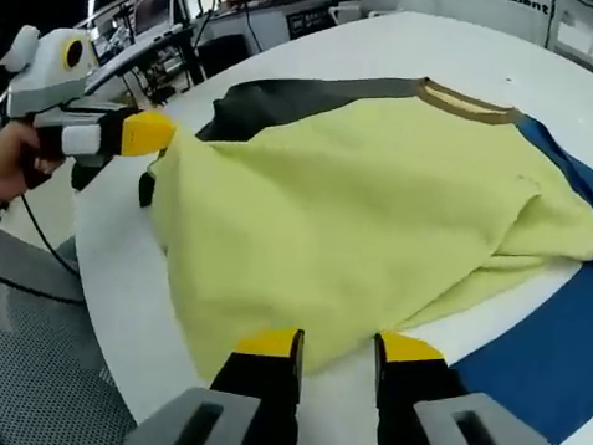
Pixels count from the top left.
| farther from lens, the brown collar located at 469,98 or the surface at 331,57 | The surface at 331,57 |
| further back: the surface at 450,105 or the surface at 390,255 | The surface at 450,105 |
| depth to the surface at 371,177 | 14.9 centimetres |
